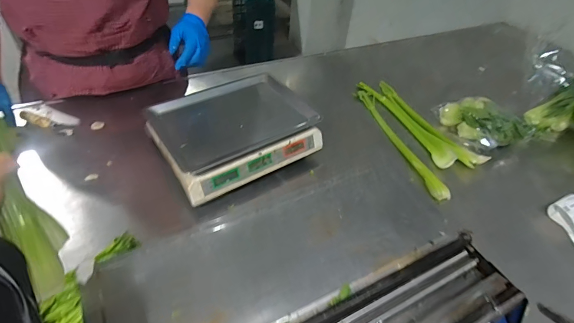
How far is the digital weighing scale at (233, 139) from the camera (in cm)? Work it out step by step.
Edge pixels: (173, 173), (314, 109)
Real span: about 36.4 cm
Span in pixels = sqrt((314 - 173)^2 + (173 - 109)^2) = 155 px
Focal length: about 320 px
Depth = focal length * real span / span in pixels = 320 * 36.4 / 155 = 75.1 cm
